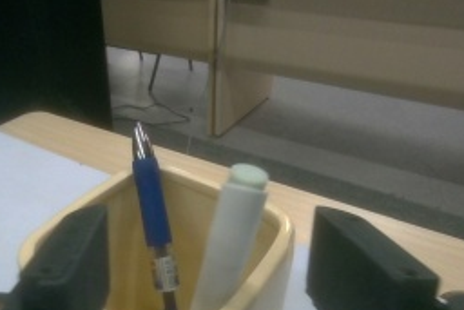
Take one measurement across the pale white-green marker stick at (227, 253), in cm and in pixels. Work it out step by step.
Physical size ≈ 1.3 cm
Edges: (206, 248), (247, 259)
Size in pixels = √((247 - 206)² + (259 - 248)²) = 42 px
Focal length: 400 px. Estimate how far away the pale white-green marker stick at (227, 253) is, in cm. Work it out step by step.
Depth = focal length · physical size / size in pixels = 400 · 1.3 / 42 = 12.4 cm
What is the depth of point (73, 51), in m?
1.276
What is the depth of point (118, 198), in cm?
17.7
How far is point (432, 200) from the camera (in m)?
1.400
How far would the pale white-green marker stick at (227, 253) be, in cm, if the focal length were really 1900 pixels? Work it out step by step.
Depth = focal length · physical size / size in pixels = 1900 · 1.3 / 42 = 58.8 cm
